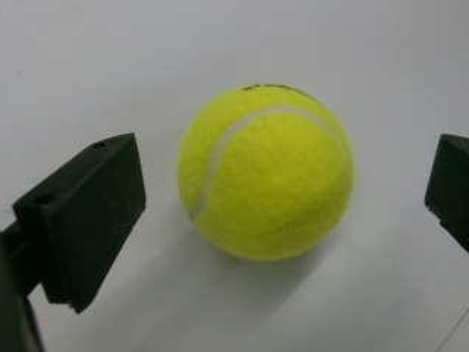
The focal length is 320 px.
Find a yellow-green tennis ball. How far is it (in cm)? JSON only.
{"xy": [266, 165], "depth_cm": 9.1}
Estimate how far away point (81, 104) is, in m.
0.160
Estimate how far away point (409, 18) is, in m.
0.231
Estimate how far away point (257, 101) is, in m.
0.098
